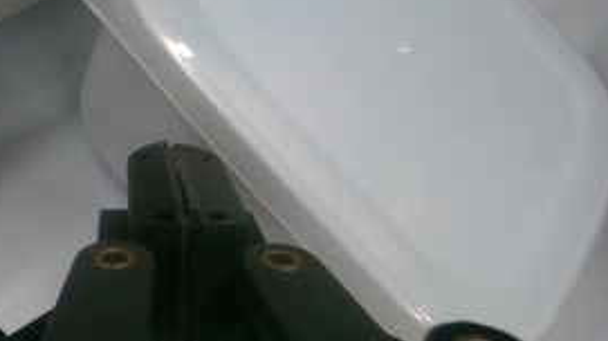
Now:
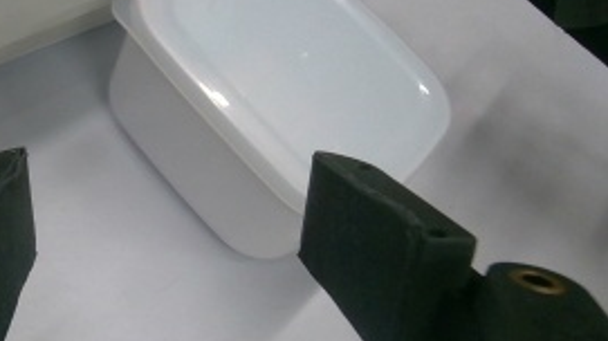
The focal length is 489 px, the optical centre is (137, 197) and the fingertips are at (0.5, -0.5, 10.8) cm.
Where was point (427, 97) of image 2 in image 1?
[590, 124]
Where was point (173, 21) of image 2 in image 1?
out of view
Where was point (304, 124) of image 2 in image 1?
[405, 172]
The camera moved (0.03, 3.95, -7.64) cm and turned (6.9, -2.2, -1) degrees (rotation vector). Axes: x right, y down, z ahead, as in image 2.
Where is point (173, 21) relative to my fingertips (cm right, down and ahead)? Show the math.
Match in image 1: out of view, so can't triangulate
Depth ~ 17.9 cm
Right of the camera = (x - centre x) * depth / focal length = (173 - 137) * 17.9 / 489 = 1.3 cm
Down from the camera = (y - centre y) * depth / focal length = (21 - 197) * 17.9 / 489 = -6.4 cm
Offset = (right, down, depth) - fingertips = (1.3, -6.4, 17.9) - (0.5, -0.5, 10.8) = (0.8, -5.9, 7.1) cm
If I closed now, would that point be between the fingertips? no
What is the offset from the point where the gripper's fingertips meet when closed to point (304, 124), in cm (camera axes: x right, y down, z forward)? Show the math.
Match in image 1: (405, 172)
Lens distortion: small
With the camera's turn undone = (405, 172) rotated by (-6.9, 2.2, 1) degrees = (430, 236)
Disparity in x = 430 - 304 = 126 px
Pixels from centre = 430 - 137 = 293 px
Depth = (focal length * move right - pixels from centre * move ahead) / disparity = (489 * 0.03 - 293 * (-7.64)) / 126 = (14.67 - (-2238.52)) / 126 = 2253.19 / 126 = 17.9 cm
Right of the camera = (x - centre x) * depth / focal length = (304 - 137) * 17.9 / 489 = 6.1 cm
Down from the camera = (y - centre y) * depth / focal length = (124 - 197) * 17.9 / 489 = -2.7 cm
Offset = (right, down, depth) - fingertips = (6.1, -2.7, 17.9) - (0.5, -0.5, 10.8) = (5.6, -2.2, 7.1) cm
If I closed now, would that point be between the fingertips? no
